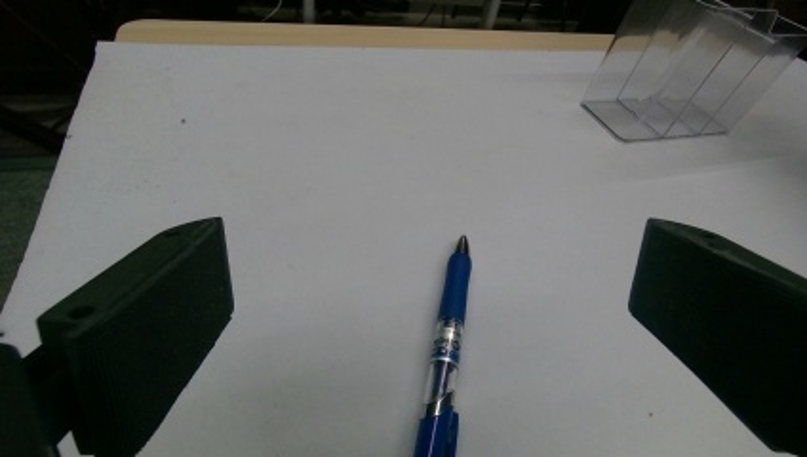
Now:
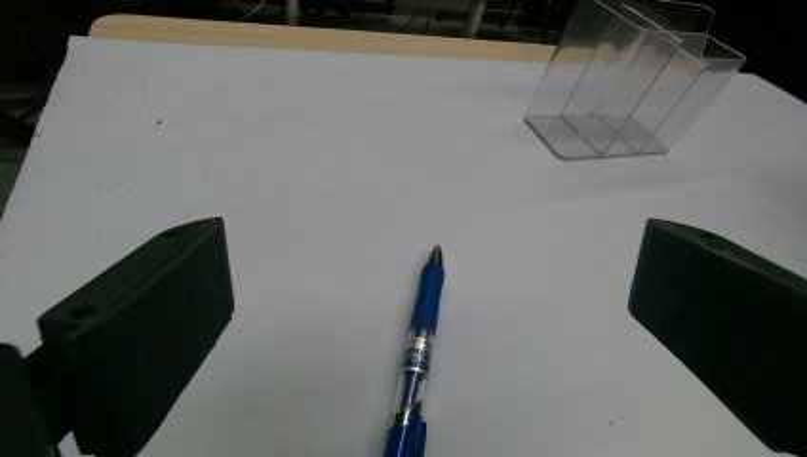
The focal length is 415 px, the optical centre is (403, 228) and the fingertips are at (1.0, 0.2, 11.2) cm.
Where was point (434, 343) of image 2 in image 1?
[464, 334]
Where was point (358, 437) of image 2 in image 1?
[389, 427]
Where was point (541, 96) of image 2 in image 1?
[598, 82]
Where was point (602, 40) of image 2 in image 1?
[659, 28]
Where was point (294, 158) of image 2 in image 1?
[315, 153]
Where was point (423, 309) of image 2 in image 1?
[451, 299]
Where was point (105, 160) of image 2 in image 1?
[133, 159]
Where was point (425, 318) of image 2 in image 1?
[453, 309]
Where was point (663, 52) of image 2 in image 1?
[725, 36]
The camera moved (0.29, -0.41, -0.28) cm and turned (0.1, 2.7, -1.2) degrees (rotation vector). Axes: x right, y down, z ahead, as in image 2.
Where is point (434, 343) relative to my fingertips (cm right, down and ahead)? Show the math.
Match in image 1: (464, 334)
Lens distortion: small
Corrected for the turn = (464, 334) rotated by (-0.1, -2.7, 1.2) degrees = (442, 335)
Parallax in x = 442 − 434 = 8 px, too small to triangulate
Estimated depth ≈ 18.9 cm
Right of the camera = (x − centre x) × depth ÷ focal length = (434 − 403) × 18.9 ÷ 415 = 1.4 cm
Down from the camera = (y − centre y) × depth ÷ focal length = (343 − 228) × 18.9 ÷ 415 = 5.2 cm
Offset = (right, down, depth) − fingertips = (1.4, 5.2, 18.9) − (1.0, 0.2, 11.2) = (0.4, 5.0, 7.7) cm
Between the fingers? no
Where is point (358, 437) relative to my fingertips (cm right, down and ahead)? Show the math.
Match in image 1: (389, 427)
Lens distortion: small
Corrected for the turn = (389, 427) rotated by (-0.1, -2.7, 1.2) degrees = (365, 428)
Parallax in y = 428 − 437 = -9 px, too small to triangulate
Estimated depth ≈ 15.5 cm
Right of the camera = (x − centre x) × depth ÷ focal length = (358 − 403) × 15.5 ÷ 415 = -1.7 cm
Down from the camera = (y − centre y) × depth ÷ focal length = (437 − 228) × 15.5 ÷ 415 = 7.8 cm
Offset = (right, down, depth) − fingertips = (-1.7, 7.8, 15.5) − (1.0, 0.2, 11.2) = (-2.7, 7.6, 4.3) cm
Between the fingers? no
